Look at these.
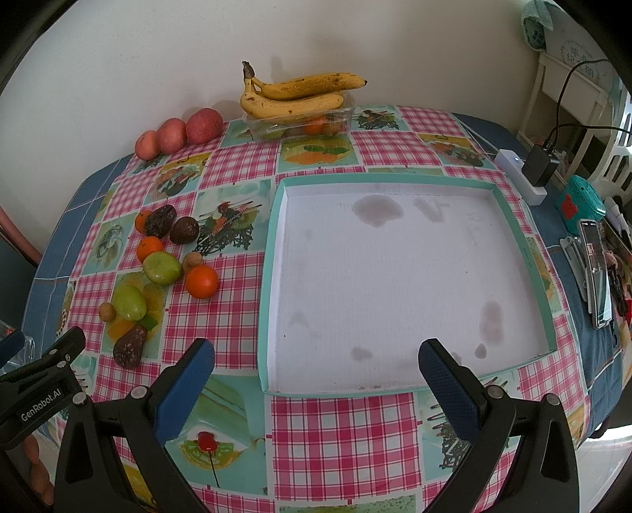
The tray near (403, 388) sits 181 millimetres from the camera.
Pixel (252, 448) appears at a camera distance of 163 millimetres.
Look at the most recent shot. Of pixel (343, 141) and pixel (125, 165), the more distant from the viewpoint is pixel (125, 165).
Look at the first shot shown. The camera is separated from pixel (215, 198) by 313 millimetres.
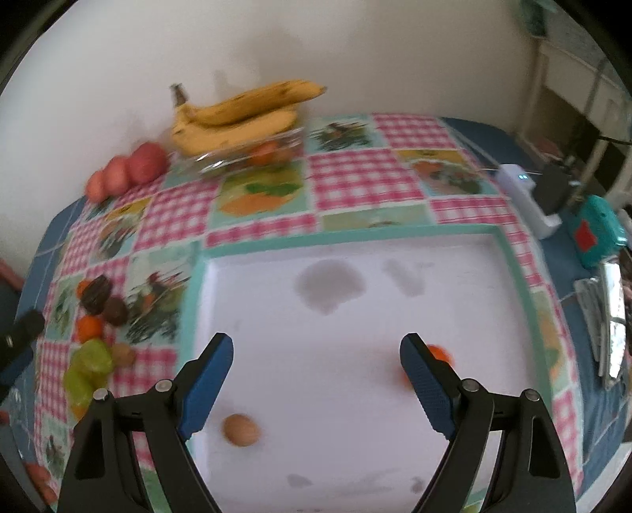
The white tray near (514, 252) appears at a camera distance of 170 millimetres.
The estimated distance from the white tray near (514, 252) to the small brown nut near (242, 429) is 270 millimetres.
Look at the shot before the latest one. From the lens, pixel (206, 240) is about 280 millimetres away.
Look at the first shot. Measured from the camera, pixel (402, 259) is 240 millimetres away.
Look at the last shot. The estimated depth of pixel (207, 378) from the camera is 79 millimetres.
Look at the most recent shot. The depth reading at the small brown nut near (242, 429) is 136 millimetres.
